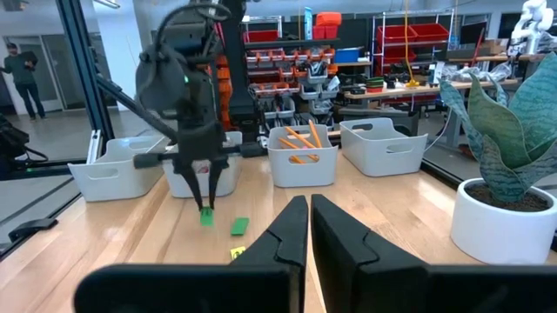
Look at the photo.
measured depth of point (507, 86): 2.558 m
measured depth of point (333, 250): 0.074 m
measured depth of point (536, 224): 0.296 m
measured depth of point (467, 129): 0.337 m
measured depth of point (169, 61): 0.324 m
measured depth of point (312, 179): 0.546 m
